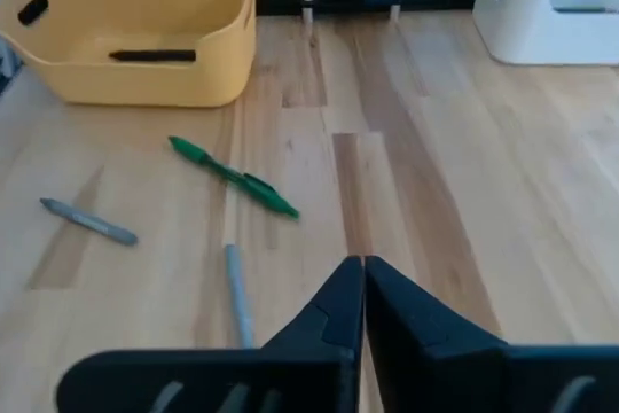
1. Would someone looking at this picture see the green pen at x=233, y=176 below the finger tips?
No.
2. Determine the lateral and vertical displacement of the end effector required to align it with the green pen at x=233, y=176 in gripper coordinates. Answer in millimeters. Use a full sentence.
Aligning the claw with the green pen at x=233, y=176 in the gripper frame takes 88 mm left and 24 mm down.
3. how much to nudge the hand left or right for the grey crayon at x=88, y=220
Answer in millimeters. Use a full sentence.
Measured left/right from the fingertips, the grey crayon at x=88, y=220 sits 186 mm left.
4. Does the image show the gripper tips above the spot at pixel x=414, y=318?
Yes.
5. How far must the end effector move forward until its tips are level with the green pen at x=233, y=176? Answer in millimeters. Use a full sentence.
Ignoring sideways offset, the green pen at x=233, y=176 is ahead of the fingertips along the approach axis by 185 mm.
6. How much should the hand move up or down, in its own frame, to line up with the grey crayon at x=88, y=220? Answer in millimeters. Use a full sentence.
The up/down offset of the grey crayon at x=88, y=220 from the tool axis, in the end effector's frame, is 47 mm down.
